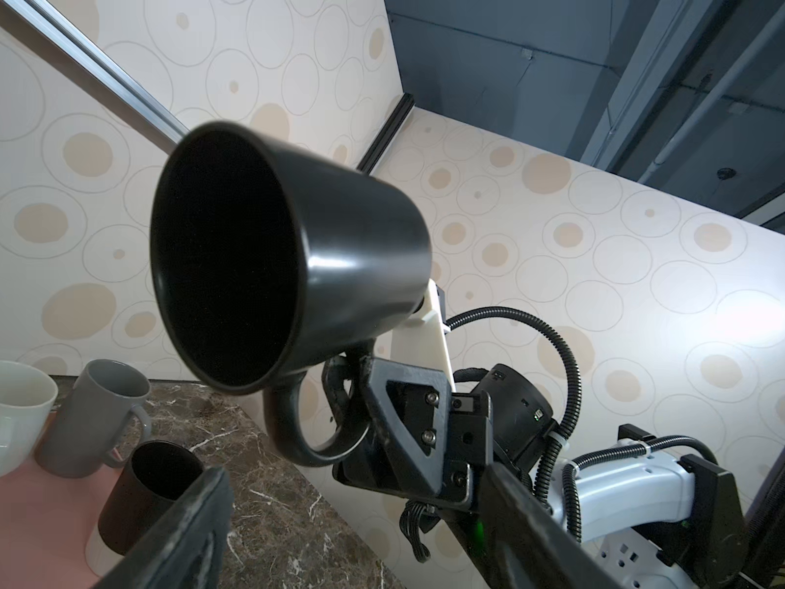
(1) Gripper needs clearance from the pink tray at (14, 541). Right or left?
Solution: Right
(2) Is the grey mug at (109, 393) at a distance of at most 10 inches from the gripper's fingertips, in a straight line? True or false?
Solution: False
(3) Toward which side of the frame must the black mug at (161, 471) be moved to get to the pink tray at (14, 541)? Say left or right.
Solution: Left
